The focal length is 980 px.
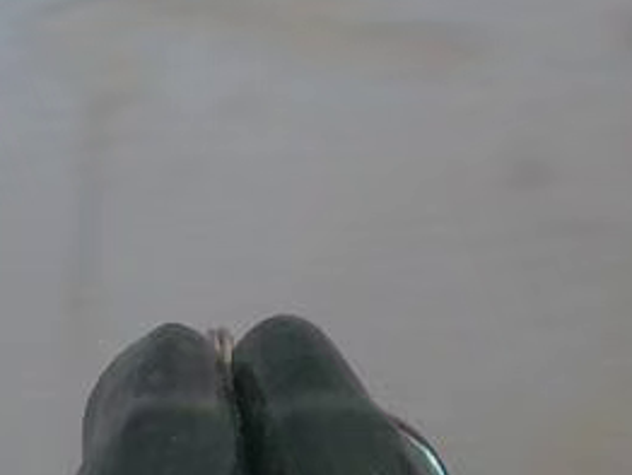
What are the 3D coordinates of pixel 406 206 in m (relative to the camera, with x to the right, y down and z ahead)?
(0.036, -0.013, 0.425)

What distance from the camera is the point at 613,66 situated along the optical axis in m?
0.401

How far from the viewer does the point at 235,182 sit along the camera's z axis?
0.425 meters

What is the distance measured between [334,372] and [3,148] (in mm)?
372

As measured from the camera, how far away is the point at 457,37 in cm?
40.0

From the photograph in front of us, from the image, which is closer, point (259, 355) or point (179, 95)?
point (259, 355)

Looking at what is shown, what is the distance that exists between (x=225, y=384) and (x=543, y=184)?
351mm

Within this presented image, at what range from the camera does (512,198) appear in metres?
0.421

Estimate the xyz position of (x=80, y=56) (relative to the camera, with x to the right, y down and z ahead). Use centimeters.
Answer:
(-9.9, -7.7, 40.8)

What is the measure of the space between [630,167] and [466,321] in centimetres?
9.0

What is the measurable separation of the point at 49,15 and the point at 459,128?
0.174 meters

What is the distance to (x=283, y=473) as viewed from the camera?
70mm

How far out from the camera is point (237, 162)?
0.421m

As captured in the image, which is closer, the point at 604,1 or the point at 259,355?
the point at 259,355

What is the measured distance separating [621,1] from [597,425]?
182 millimetres

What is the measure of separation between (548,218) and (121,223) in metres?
0.181

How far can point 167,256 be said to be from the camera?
43.9 centimetres

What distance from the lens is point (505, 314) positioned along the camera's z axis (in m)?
0.439

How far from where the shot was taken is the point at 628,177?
16.40 inches

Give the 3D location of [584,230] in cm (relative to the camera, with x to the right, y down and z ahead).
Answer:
(10.7, -0.2, 42.5)
